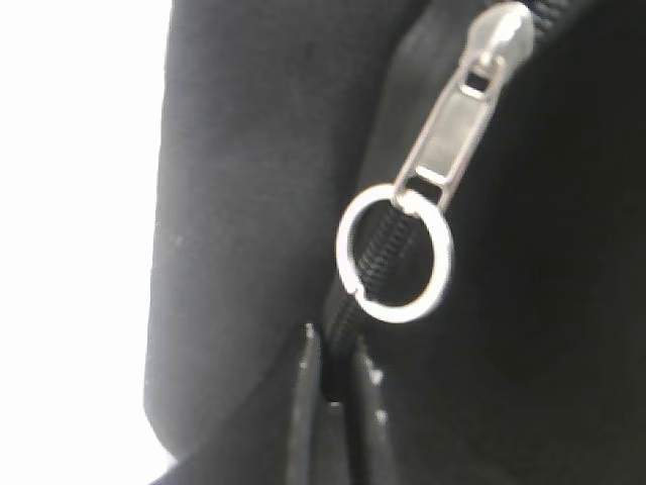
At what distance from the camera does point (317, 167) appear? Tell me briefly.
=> Somewhere near 13.1cm.
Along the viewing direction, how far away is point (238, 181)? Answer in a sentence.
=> I'd say 13.5cm.
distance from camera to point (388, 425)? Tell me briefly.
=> Depth: 7.6cm.
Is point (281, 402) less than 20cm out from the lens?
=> yep
